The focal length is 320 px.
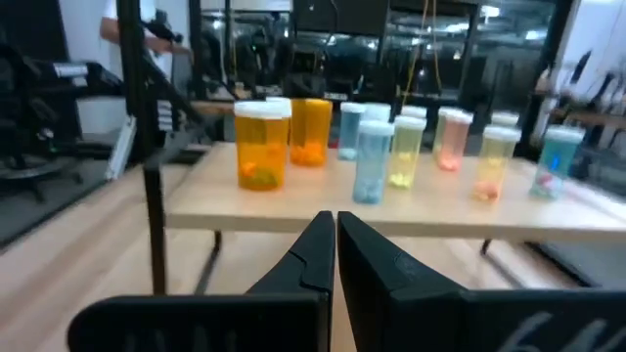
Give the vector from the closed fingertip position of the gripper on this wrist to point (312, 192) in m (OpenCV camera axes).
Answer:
(-0.009, -0.003, 0.157)

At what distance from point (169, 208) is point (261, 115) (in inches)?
3.64

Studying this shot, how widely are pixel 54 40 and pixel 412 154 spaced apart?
13.768 ft

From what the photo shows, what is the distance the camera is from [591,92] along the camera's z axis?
3202mm

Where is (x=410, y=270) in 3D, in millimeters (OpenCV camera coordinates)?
(21, 20, 66)

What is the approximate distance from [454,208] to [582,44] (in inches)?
180.85

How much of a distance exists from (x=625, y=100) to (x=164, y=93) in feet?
12.717

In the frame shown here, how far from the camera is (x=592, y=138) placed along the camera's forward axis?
10.714 ft

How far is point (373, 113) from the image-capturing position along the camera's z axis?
0.348 metres

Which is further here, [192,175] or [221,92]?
[221,92]

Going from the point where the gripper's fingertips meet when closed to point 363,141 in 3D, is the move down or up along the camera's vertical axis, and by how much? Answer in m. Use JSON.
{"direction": "up", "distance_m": 0.043}

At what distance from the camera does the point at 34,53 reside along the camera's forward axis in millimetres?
3002

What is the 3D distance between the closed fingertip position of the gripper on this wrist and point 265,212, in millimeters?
121

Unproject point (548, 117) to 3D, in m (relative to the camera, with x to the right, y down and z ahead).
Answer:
(2.597, -0.610, 3.450)

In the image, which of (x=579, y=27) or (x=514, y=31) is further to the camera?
(x=514, y=31)

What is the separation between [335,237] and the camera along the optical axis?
0.290 ft

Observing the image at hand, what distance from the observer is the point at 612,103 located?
2.972 metres

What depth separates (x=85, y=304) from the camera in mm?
318

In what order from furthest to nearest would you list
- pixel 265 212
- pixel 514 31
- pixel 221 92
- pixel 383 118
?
pixel 514 31, pixel 221 92, pixel 383 118, pixel 265 212

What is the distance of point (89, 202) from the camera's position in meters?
0.530

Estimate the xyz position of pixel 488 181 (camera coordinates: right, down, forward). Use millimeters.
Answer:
(152, 7, 271)

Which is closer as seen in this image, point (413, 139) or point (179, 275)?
point (413, 139)

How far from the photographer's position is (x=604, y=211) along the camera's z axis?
269 millimetres

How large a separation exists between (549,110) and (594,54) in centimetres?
69.9

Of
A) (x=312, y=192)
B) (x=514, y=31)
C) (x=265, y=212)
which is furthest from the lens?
(x=514, y=31)

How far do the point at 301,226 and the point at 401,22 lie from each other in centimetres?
492.6

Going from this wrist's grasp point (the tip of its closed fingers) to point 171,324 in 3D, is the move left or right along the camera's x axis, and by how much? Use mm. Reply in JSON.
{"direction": "left", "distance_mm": 26}
